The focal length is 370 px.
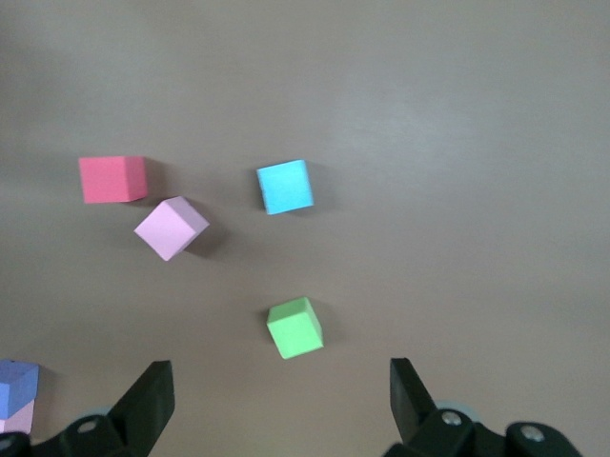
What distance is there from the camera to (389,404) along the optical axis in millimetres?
604

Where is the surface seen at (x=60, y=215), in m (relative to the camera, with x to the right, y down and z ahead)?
(-0.371, -0.022, 0.549)

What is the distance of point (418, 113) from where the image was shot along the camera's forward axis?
0.51 meters

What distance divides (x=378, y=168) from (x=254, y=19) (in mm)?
264

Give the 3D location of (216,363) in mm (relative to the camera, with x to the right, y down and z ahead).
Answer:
(-146, 215, 593)

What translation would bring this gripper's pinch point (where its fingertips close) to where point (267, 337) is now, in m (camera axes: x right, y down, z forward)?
(-0.052, 0.111, 0.419)

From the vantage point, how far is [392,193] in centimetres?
53.6

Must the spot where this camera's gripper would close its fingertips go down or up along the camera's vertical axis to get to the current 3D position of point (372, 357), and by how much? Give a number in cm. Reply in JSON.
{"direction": "down", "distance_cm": 14.4}

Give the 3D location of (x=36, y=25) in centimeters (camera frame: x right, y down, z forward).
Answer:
(-36.8, -27.9, 49.9)

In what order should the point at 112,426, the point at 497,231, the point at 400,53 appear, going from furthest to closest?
the point at 497,231 → the point at 400,53 → the point at 112,426

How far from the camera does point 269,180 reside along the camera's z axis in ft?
1.57

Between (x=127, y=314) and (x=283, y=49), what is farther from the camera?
(x=127, y=314)

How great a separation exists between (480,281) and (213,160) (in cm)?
43.9

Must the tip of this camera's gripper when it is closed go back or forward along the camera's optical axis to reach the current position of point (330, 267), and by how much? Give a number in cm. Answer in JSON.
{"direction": "forward", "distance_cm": 39.5}

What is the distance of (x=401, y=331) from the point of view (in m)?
0.58

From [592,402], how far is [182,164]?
749mm

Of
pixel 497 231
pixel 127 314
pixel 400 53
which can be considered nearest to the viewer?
pixel 400 53

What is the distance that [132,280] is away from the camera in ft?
1.86

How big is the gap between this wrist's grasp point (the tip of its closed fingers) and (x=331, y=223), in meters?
0.39

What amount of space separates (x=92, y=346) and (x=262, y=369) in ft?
0.91

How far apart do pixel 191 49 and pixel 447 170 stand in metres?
0.40

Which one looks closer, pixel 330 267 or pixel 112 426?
pixel 112 426

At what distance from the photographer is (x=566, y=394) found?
594 millimetres

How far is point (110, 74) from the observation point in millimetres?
509

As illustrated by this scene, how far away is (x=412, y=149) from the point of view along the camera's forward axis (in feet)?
1.72

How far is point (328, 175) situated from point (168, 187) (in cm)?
23.4

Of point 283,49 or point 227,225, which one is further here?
point 227,225
